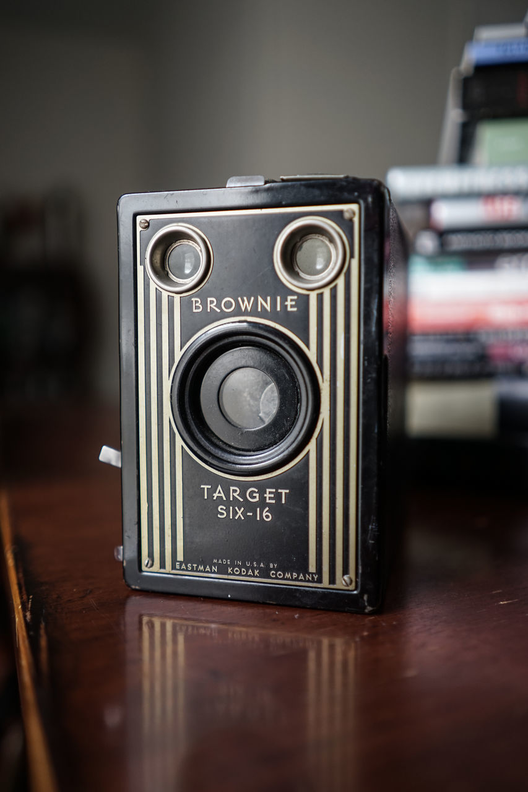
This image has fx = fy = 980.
The estimated length of the camera front plate is 0.131 m.
The span of the camera lens at [245, 398] from edge to edge is 0.051 m.
Lengthwise, the vintage camera at [261, 388] comes in at around 0.143 m.
Measured across, the vintage camera at [261, 388] comes to 0.094 m.
The vintage camera at [261, 388] has a depth from the camera of 0.339 m.
To fit around the camera front plate, the fingers should spread 0.074 m.
Looking through the camera, the camera front plate is about 0.330 m away.
